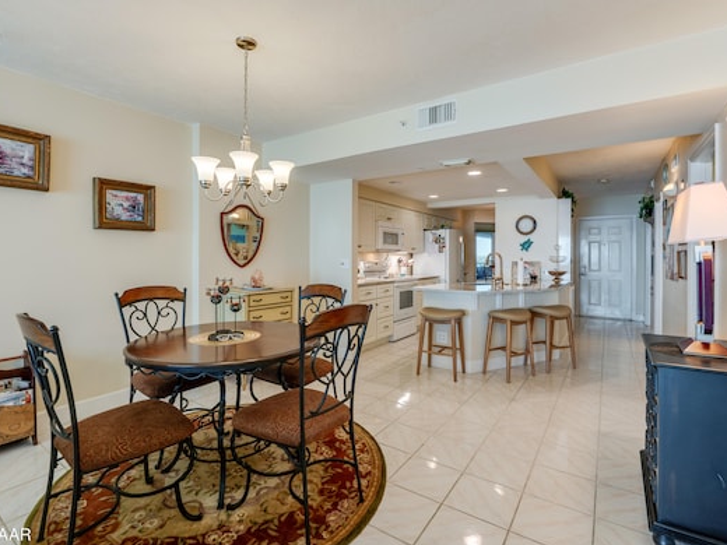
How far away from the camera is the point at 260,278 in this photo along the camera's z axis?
13.7 ft

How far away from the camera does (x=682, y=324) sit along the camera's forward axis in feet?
11.6

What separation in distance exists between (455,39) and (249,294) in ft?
9.27

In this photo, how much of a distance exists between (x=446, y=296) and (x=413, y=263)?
10.5 ft

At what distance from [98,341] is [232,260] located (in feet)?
4.46

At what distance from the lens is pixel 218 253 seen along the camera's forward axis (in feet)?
12.6

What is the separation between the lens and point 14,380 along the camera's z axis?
2.56m

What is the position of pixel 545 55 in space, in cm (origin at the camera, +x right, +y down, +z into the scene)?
(119, -142, 238)

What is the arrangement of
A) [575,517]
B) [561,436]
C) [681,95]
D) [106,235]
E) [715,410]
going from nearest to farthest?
[715,410] → [575,517] → [681,95] → [561,436] → [106,235]

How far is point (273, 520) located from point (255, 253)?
9.41 feet

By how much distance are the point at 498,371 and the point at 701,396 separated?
107 inches

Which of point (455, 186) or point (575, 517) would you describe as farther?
point (455, 186)

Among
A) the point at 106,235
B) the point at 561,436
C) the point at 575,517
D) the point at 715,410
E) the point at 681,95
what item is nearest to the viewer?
the point at 715,410

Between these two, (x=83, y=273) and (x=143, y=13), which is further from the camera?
(x=83, y=273)

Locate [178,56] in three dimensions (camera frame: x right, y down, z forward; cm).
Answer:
(-122, -142, 243)

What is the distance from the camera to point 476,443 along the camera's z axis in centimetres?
256

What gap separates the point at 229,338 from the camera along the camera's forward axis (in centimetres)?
223

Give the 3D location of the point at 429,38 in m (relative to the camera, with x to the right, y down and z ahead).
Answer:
(0.40, -1.42, 2.22)

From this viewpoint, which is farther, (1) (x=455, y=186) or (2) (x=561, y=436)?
(1) (x=455, y=186)

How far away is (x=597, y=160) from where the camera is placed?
4882 millimetres

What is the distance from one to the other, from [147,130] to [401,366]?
3.57 metres

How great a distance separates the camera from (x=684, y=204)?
5.66ft

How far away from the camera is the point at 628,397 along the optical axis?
3.36 m
